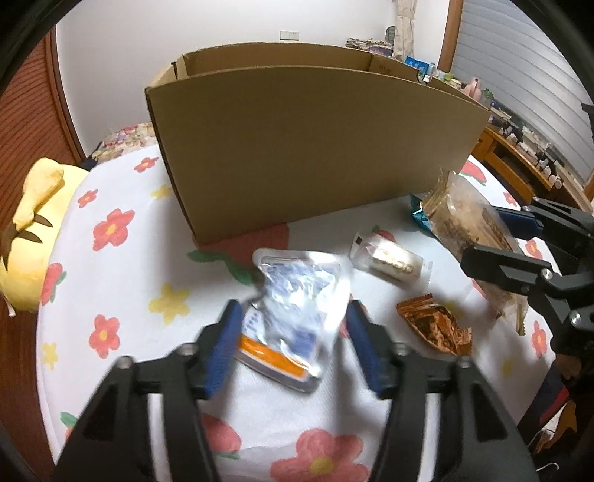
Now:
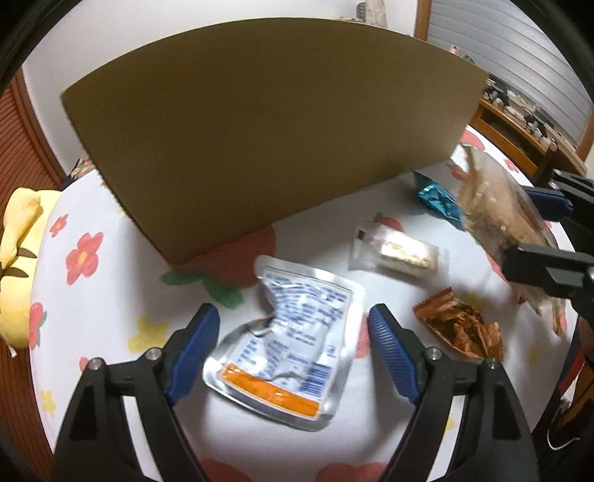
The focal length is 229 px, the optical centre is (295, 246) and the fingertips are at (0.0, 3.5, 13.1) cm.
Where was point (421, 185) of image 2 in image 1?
[416, 207]
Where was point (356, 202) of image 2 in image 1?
[359, 215]
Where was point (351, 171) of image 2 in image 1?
[357, 188]
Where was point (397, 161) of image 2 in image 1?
[398, 184]
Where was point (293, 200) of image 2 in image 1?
[308, 206]
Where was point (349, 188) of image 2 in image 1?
[355, 202]
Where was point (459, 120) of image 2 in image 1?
[460, 154]
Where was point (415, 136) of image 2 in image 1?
[415, 165]
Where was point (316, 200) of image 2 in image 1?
[326, 209]
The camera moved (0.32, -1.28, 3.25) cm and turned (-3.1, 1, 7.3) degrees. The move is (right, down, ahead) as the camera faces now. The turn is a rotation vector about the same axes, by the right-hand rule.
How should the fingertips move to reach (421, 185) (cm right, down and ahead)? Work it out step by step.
Match in image 1: (416, 207)
Lens distortion: too large to triangulate
Depth by eye ≈ 15.5 cm
Right of the camera ≈ 9.9 cm
Down from the camera ≈ -4.7 cm
Offset = (right, down, depth) - fingertips = (9.9, -4.7, 15.5) - (0.0, 3.5, 13.1) = (9.9, -8.2, 2.4) cm
Between the fingers? no
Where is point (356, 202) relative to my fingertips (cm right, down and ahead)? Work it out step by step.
Match in image 1: (359, 215)
Lens distortion: small
With the camera's turn undone = (359, 215) rotated by (3.1, -1, -7.3) degrees = (350, 195)
Parallax in y = 195 - 202 = -7 px, too small to triangulate
Depth by eye ≈ 16.8 cm
Right of the camera ≈ 4.7 cm
Down from the camera ≈ -3.3 cm
Offset = (right, down, depth) - fingertips = (4.7, -3.3, 16.8) - (0.0, 3.5, 13.1) = (4.7, -6.8, 3.7) cm
Between the fingers? no
